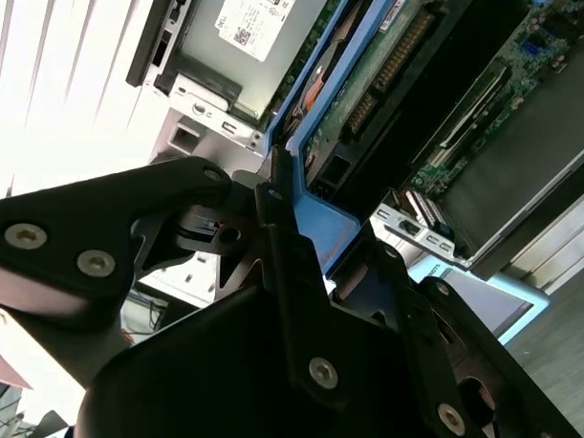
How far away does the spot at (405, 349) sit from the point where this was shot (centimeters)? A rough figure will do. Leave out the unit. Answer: 8
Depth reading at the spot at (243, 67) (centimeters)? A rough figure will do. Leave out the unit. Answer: 28
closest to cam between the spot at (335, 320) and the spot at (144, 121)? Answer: spot at (335, 320)
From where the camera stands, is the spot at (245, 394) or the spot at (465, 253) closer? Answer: spot at (245, 394)
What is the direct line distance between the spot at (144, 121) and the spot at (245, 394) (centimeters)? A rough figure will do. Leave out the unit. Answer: 46
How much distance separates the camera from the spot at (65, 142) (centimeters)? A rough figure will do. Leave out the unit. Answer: 48
